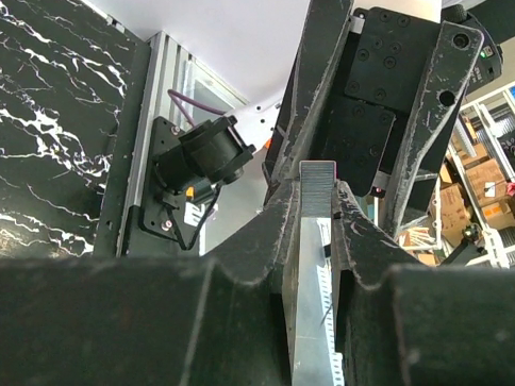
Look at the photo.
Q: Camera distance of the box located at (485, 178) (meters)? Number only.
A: 3.74
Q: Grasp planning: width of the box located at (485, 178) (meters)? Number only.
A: 0.30
